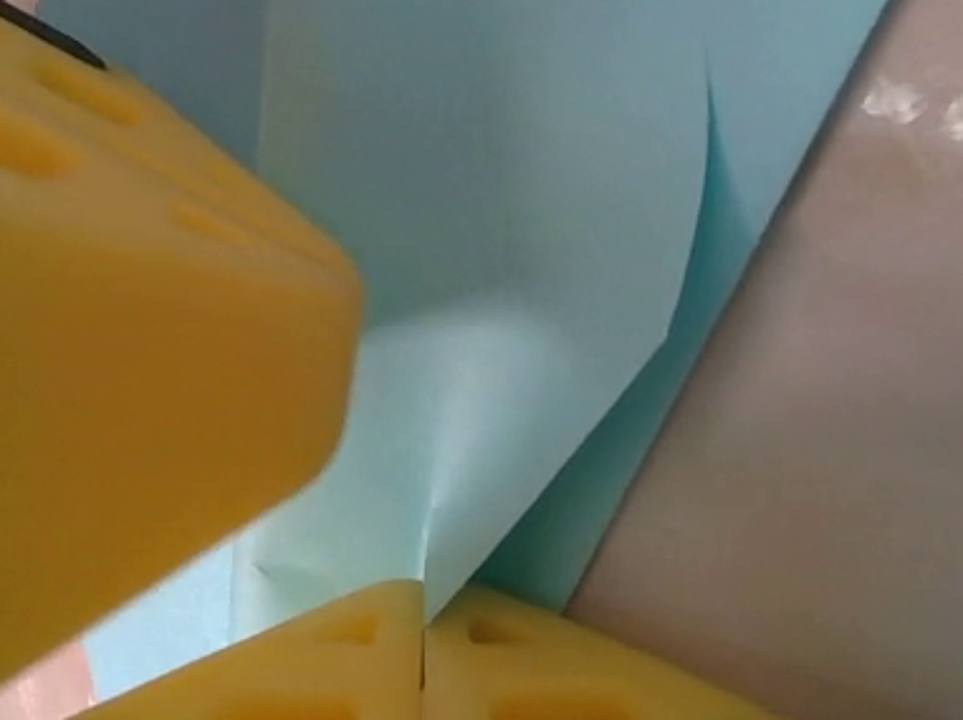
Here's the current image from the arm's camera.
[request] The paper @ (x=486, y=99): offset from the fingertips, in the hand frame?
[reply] Right: 0 cm, up: 5 cm, forward: 1 cm.
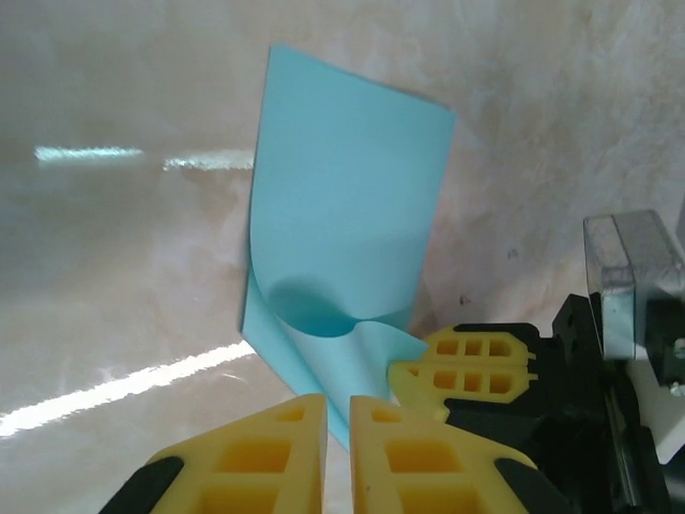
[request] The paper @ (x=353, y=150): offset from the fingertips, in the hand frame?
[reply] Right: 1 cm, up: 4 cm, forward: 10 cm.
